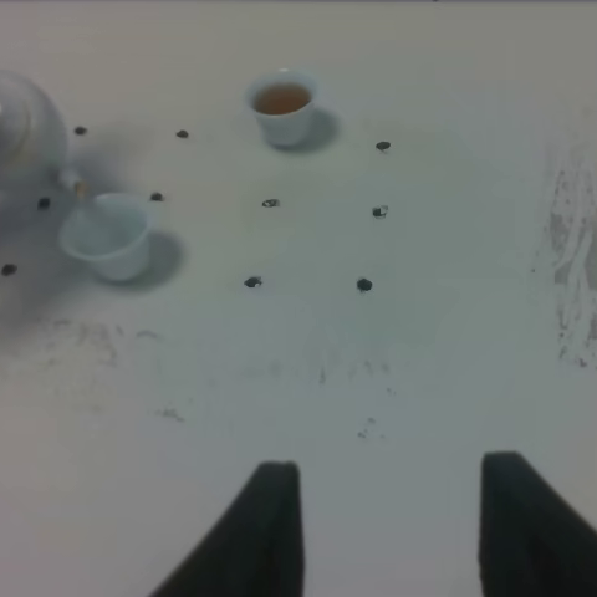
### Estimate how far the teapot seen at (6, 132) sits to the left or right of the gripper tips. (in cm) A rough figure will do.
Laterally, the teapot seen at (6, 132) lies away from the gripper tips by 21cm to the left.

### Report the distance the teapot seen at (6, 132) lies ahead of the fingertips along the gripper's heading. (in cm) A rough figure will do.
The forward distance from the fingertips along the tool axis to the teapot seen at (6, 132) is 36cm.

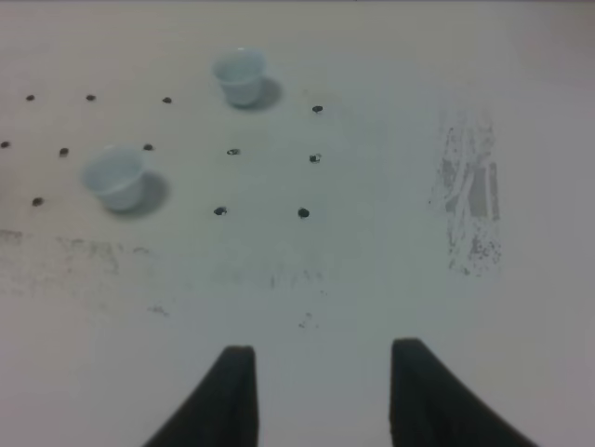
### Estimate how far the cups seen at (117, 177) sits to the left or right of the gripper tips. (in cm) A rough figure will do.
Laterally, the cups seen at (117, 177) lie away from the gripper tips by 16cm to the left.

### Report the distance the cups seen at (117, 177) lies ahead of the fingertips along the gripper's heading. (in cm) A rough figure will do.
The forward distance from the fingertips along the tool axis to the cups seen at (117, 177) is 37cm.

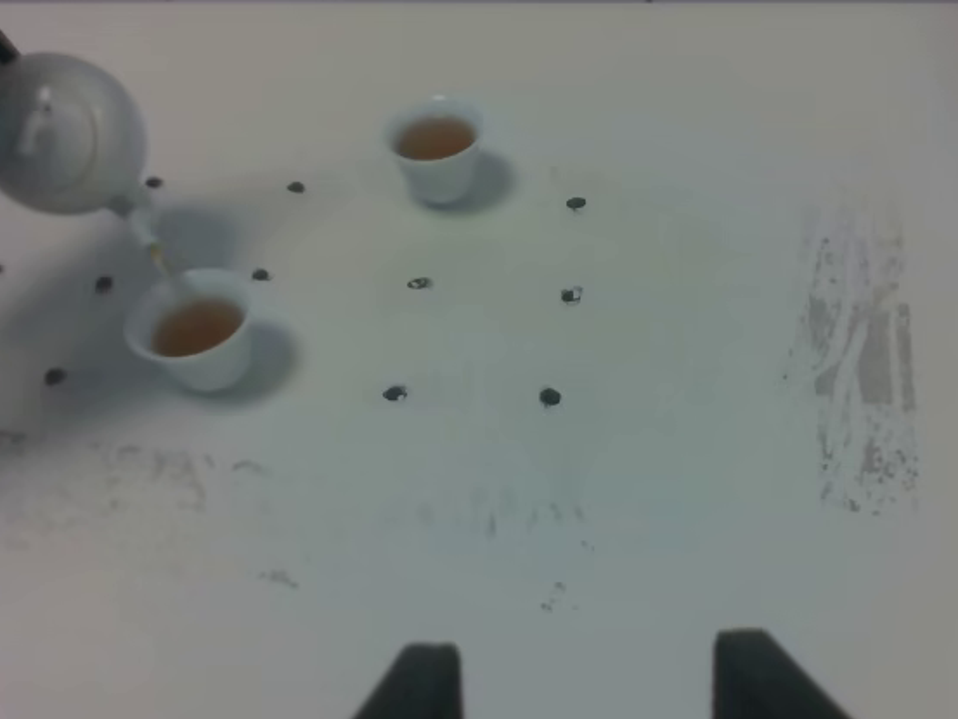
### Estimate how far the teapot seen at (54, 151) sits to the left or right of the gripper tips. (in cm) A rough figure will do.
Laterally, the teapot seen at (54, 151) lies away from the gripper tips by 20cm to the left.

### Report the distance the teapot seen at (54, 151) lies ahead of the fingertips along the gripper's heading. (in cm) A rough figure will do.
The forward distance from the fingertips along the tool axis to the teapot seen at (54, 151) is 35cm.

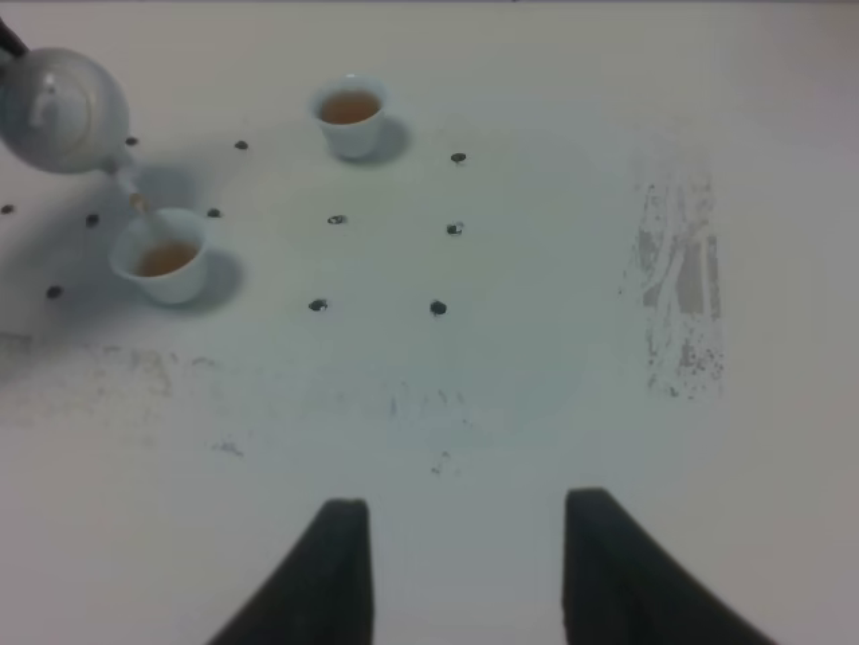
### Estimate how far the teapot seen at (62, 108) sits to the left or right of the gripper tips. (in cm) A rough figure will do.
Laterally, the teapot seen at (62, 108) lies away from the gripper tips by 20cm to the left.

### Report the distance the teapot seen at (62, 108) lies ahead of the fingertips along the gripper's heading. (in cm) A rough figure will do.
The forward distance from the fingertips along the tool axis to the teapot seen at (62, 108) is 35cm.

